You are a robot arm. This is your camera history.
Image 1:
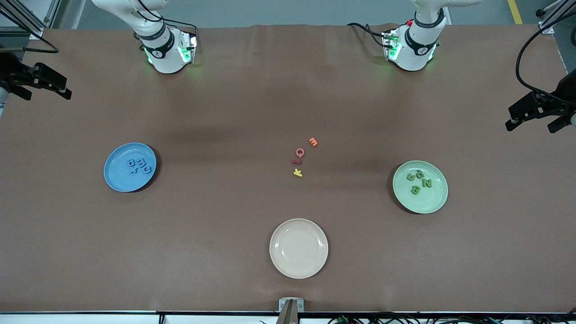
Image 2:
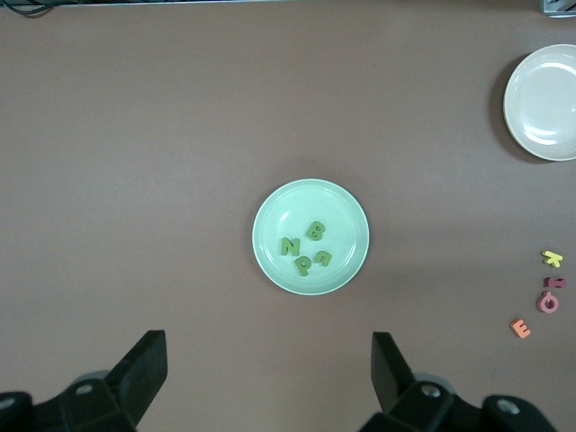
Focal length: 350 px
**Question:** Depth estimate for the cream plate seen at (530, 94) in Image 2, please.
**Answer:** 61.5 cm

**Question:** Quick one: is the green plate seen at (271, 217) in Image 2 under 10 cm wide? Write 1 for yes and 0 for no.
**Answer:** 0

